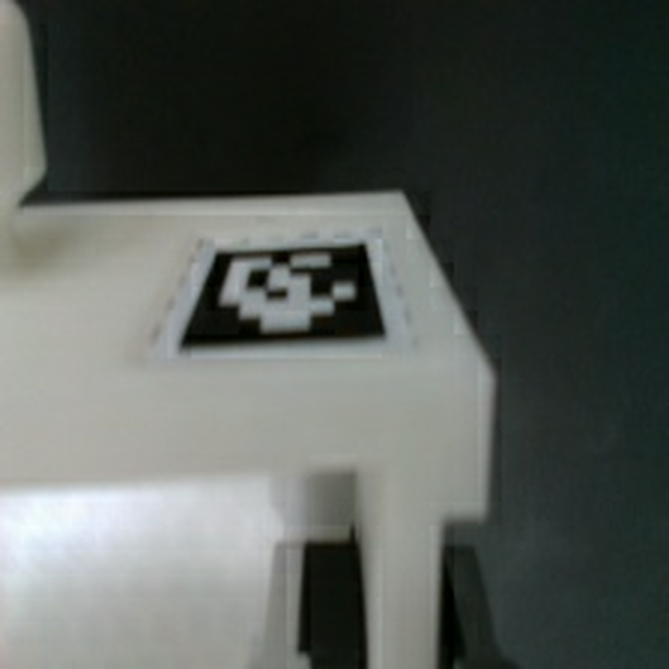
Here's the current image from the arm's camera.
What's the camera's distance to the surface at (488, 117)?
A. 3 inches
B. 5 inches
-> B.
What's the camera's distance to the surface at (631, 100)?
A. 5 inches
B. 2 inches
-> A.
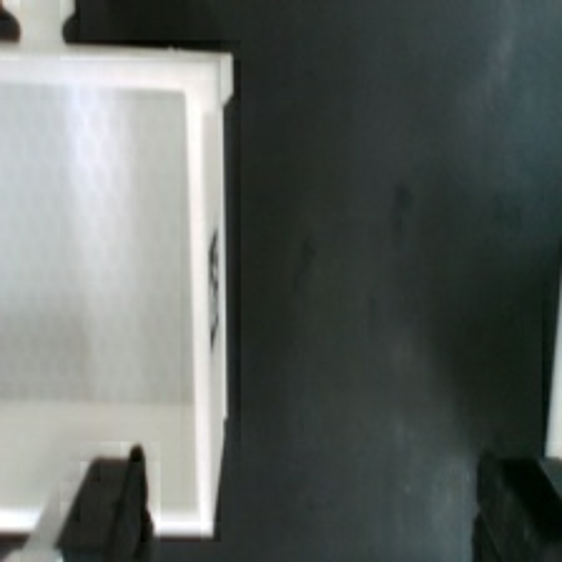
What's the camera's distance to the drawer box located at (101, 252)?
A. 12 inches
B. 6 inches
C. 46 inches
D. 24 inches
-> B.
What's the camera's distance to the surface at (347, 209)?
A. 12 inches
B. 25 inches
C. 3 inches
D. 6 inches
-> D.
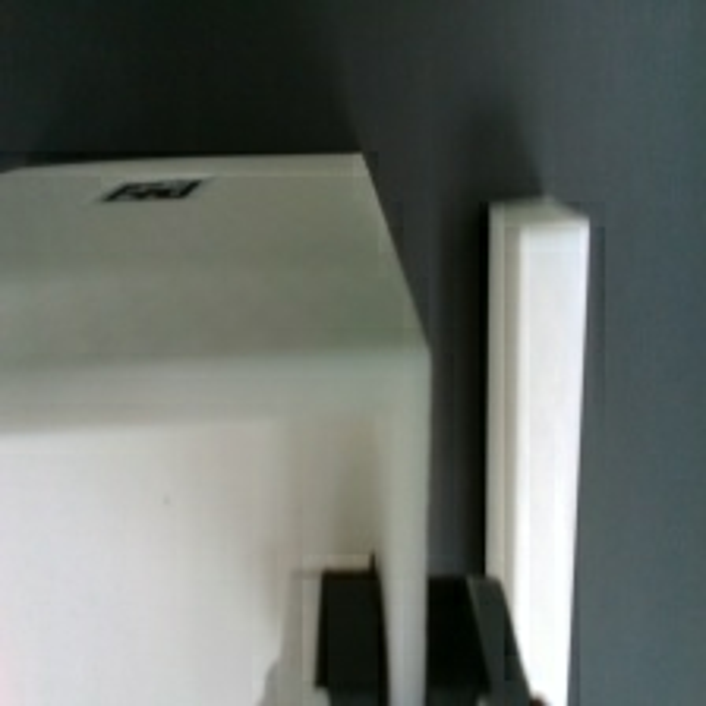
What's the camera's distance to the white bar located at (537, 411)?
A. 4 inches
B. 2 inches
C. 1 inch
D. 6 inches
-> D.
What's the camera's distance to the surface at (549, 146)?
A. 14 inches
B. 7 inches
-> B.
